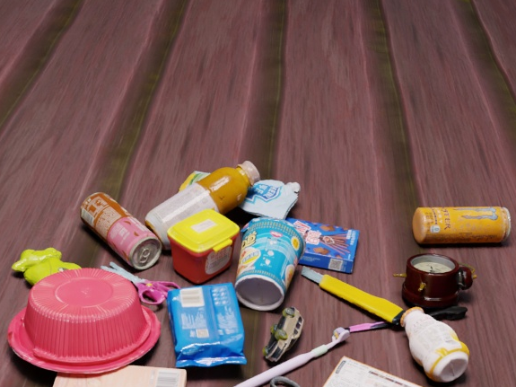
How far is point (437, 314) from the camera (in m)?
1.148
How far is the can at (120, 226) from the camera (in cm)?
123.8
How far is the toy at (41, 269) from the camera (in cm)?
117.3
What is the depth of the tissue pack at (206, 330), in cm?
108.6
